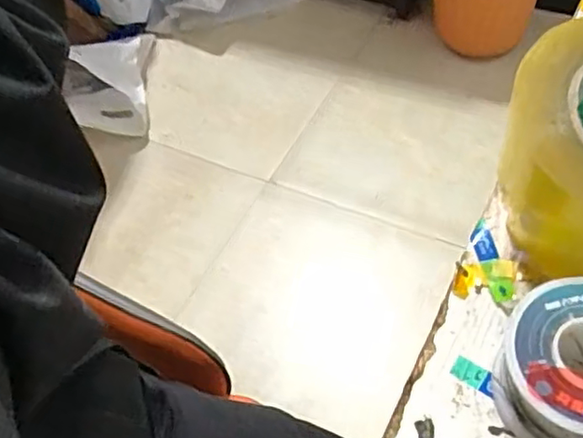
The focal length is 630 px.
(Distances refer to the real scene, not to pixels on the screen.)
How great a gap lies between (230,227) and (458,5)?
2.418 feet

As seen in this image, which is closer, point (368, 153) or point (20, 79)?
point (20, 79)

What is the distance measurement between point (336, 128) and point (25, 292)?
46.01 inches

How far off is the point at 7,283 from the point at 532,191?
0.618ft

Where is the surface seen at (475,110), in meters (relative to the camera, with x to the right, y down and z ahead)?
(0.386, -0.223, 1.303)

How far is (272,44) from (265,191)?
0.517m

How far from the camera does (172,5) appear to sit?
1.534 m

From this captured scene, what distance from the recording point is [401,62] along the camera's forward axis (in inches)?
59.52

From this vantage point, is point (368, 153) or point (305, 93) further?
point (305, 93)

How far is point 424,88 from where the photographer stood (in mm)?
1419

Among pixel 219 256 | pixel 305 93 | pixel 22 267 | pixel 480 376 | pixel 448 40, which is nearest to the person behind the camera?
pixel 22 267

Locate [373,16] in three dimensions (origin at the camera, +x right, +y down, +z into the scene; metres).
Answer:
(0.211, -0.499, 1.611)

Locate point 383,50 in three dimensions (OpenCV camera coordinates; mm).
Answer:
(228, -406, 1560)

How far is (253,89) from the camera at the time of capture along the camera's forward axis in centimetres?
142.7

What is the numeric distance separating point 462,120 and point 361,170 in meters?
0.237

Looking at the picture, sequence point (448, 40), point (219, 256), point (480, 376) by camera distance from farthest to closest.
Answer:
1. point (448, 40)
2. point (219, 256)
3. point (480, 376)

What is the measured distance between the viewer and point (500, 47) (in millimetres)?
1481

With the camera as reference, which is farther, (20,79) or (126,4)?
(126,4)

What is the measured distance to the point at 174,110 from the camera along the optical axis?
4.611 feet

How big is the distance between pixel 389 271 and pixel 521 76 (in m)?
0.884

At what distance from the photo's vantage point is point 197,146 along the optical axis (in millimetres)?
1345

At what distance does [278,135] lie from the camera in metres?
1.344

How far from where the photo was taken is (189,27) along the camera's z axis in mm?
1588
